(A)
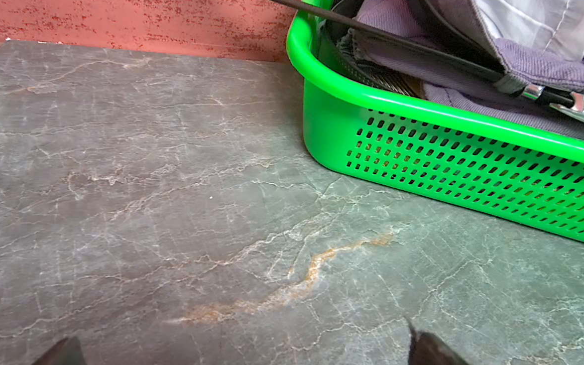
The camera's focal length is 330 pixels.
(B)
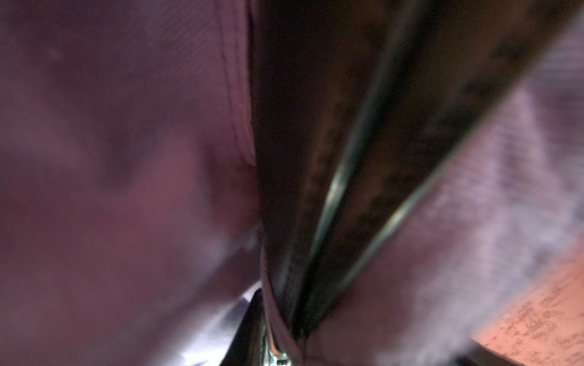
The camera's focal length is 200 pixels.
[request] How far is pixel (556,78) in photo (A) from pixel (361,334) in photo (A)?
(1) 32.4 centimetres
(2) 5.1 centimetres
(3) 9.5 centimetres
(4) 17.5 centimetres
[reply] (4)
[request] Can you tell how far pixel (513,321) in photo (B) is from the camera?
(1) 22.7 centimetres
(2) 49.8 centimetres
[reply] (2)
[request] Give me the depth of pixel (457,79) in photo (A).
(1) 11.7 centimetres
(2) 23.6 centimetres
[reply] (2)
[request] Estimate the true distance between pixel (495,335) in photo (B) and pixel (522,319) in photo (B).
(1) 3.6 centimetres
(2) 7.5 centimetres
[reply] (2)
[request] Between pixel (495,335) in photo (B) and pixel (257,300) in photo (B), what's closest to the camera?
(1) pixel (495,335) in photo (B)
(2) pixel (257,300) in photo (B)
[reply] (2)
